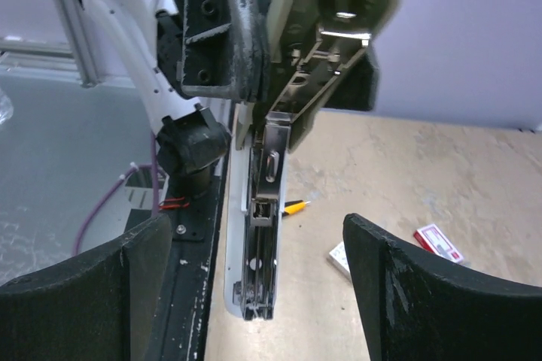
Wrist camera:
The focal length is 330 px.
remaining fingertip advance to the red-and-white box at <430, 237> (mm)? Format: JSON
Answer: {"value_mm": 170}
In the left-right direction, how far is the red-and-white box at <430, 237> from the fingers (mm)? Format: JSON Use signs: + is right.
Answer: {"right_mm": 265}
